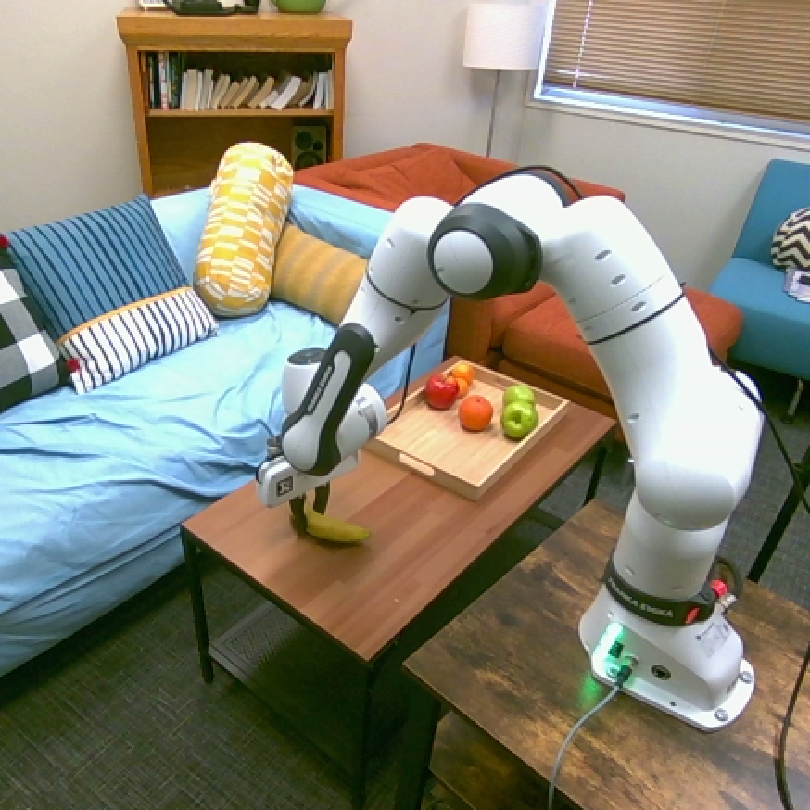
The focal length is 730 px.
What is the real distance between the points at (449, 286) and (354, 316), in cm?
12.7
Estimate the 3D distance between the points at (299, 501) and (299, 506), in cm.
1.2
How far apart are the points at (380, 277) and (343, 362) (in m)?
0.121
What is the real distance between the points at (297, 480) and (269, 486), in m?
0.057
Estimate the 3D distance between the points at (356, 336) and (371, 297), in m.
0.054
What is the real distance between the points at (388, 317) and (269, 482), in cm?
37.8
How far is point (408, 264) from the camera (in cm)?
89.8
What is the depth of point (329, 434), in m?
1.027
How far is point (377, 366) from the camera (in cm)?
97.0
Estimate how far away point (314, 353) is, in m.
1.145
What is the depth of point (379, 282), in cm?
93.6
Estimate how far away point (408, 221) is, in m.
0.883
